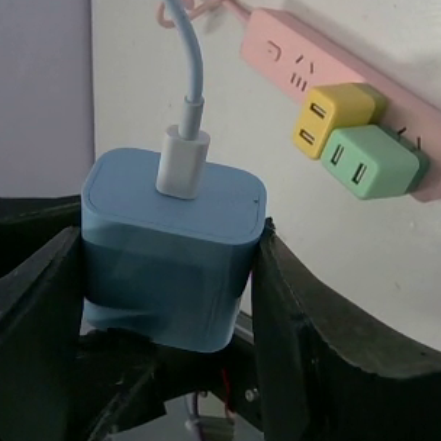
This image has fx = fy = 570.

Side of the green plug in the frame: right.
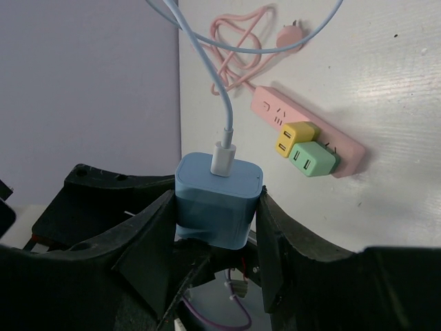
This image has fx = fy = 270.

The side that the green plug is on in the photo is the right.
